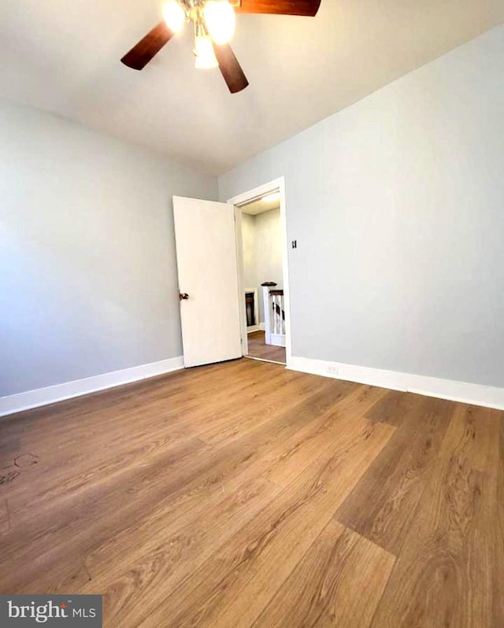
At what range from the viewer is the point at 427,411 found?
6.06 feet

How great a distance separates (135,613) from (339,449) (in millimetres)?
1108

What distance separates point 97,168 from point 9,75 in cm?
80

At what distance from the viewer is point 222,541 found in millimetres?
976

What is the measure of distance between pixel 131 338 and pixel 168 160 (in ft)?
7.06

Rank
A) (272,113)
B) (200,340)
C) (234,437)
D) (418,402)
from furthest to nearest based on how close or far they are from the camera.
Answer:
(200,340), (272,113), (418,402), (234,437)

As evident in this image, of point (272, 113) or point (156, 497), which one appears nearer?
point (156, 497)

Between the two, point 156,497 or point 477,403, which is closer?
point 156,497

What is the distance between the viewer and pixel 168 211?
316 centimetres

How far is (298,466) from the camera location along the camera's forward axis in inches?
53.6

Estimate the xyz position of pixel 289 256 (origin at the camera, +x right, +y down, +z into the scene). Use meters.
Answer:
(0.42, -0.65, 2.93)

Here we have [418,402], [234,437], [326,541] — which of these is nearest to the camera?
[326,541]

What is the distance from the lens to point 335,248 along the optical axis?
255 cm

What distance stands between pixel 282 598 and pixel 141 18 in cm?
279

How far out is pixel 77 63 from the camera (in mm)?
1790

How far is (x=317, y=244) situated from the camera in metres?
2.68

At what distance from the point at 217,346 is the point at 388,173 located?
2604mm

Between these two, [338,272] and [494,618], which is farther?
[338,272]

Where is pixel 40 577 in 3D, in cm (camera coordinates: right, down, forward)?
(-71, 89, 88)

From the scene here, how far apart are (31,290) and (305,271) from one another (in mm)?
2581

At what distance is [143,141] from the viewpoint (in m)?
2.78

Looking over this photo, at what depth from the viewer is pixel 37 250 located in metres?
2.30

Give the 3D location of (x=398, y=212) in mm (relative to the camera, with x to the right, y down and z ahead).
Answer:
(1218, -839, 2154)
